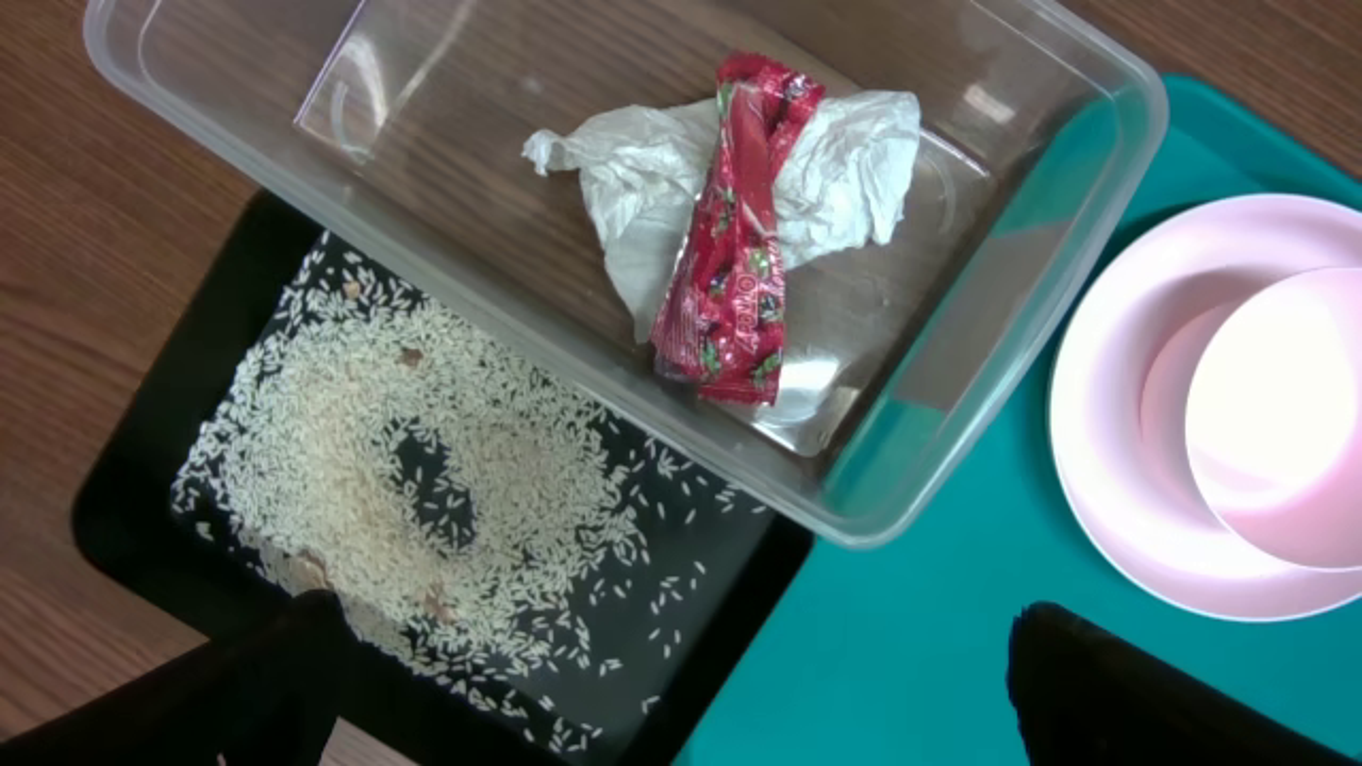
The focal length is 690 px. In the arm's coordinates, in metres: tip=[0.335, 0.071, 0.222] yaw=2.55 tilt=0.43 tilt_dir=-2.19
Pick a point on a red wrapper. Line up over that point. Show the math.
Red wrapper: at (720, 318)
Where the gripper would land: (674, 446)
Error right in the image ~ 0.017 m
Error up in the image ~ 0.056 m
Image right, in the arm's axes = (cos(yaw), sin(yaw)) = (cos(2.55), sin(2.55)) = (-0.830, 0.558)
Image up, in the arm's axes = (-sin(yaw), cos(yaw)) = (-0.558, -0.830)
Move = error right * image right + error up * image up = 0.017 * (-0.830, 0.558) + 0.056 * (-0.558, -0.830) = (-0.045, -0.037) m
Goal = tip + move = (0.335, 0.071) + (-0.045, -0.037) = (0.290, 0.034) m
Distance to move = sqrt((-0.045)**2 + (-0.037)**2) = 0.058 m
Lined up already (within 0.02 m)? 0.058 >= 0.02, so no
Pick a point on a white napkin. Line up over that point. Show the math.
White napkin: at (641, 150)
Where the gripper would land: (674, 446)
Error right in the image ~ -0.014 m
Error up in the image ~ 0.118 m
Image right, in the arm's axes = (cos(yaw), sin(yaw)) = (cos(2.55), sin(2.55)) = (-0.830, 0.558)
Image up, in the arm's axes = (-sin(yaw), cos(yaw)) = (-0.558, -0.830)
Move = error right * image right + error up * image up = -0.014 * (-0.830, 0.558) + 0.118 * (-0.558, -0.830) = (-0.054, -0.106) m
Goal = tip + move = (0.335, 0.071) + (-0.054, -0.106) = (0.281, -0.035) m
Distance to move = sqrt((-0.054)**2 + (-0.106)**2) = 0.119 m
Lined up already (within 0.02 m)? 0.119 >= 0.02, so no
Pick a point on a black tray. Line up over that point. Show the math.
Black tray: at (181, 573)
Where the gripper would land: (674, 446)
Error right in the image ~ -0.223 m
Error up in the image ~ -0.061 m
Image right, in the arm's axes = (cos(yaw), sin(yaw)) = (cos(2.55), sin(2.55)) = (-0.830, 0.558)
Image up, in the arm's axes = (-sin(yaw), cos(yaw)) = (-0.558, -0.830)
Move = error right * image right + error up * image up = -0.223 * (-0.830, 0.558) + (-0.061) * (-0.558, -0.830) = (0.219, -0.074) m
Goal = tip + move = (0.335, 0.071) + (0.219, -0.074) = (0.554, -0.003) m
Distance to move = sqrt(0.219**2 + (-0.074)**2) = 0.231 m
Lined up already (within 0.02 m)? 0.231 >= 0.02, so no
